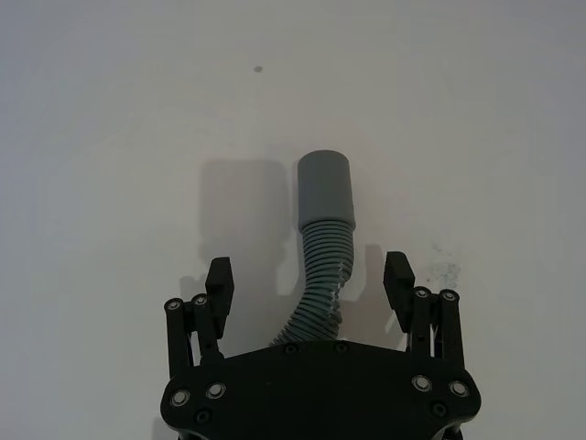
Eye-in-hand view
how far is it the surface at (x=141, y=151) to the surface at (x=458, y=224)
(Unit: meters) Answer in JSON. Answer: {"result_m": 0.208}
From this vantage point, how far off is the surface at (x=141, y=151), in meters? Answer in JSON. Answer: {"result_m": 0.238}
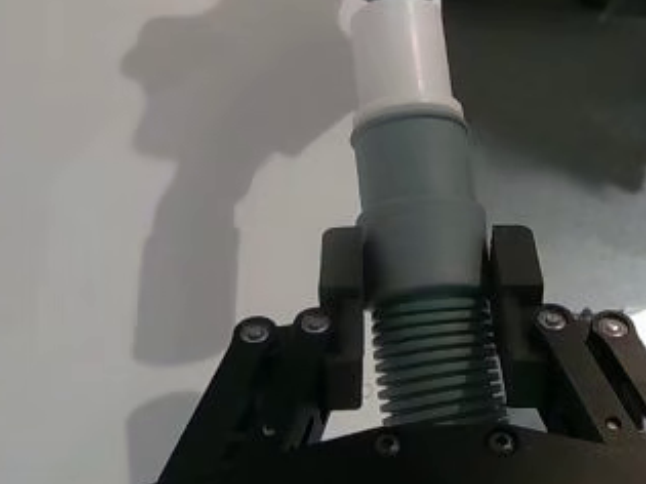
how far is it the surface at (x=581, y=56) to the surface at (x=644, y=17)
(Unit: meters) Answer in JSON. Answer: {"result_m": 0.213}
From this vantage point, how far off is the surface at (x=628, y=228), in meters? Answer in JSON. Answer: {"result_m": 1.254}
